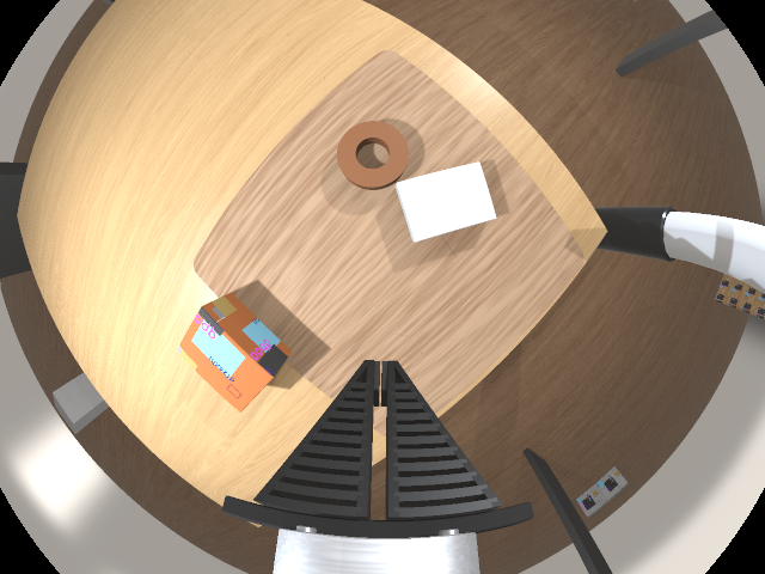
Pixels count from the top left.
The roll of tape at (367, 138) lies ahead of the gripper tips, along the gripper axis, by 20 cm.
Straight-line range from the fingertips to the box at (232, 350): 19 cm.
Straight-line range from the fingertips to the box at (445, 201): 18 cm.
The axial distance from the jaws to the point at (270, 268) is 16 cm.
The roll of tape at (367, 138) is positioned to the gripper's left.
Only counting the approach direction, the point at (407, 52) is forward of the fingertip plane by 26 cm.
In the left-right direction, the point at (270, 268) is displaced from the claw by 12 cm to the left.
Along where the gripper points, the separation between its tips and the point at (433, 49) is 26 cm.
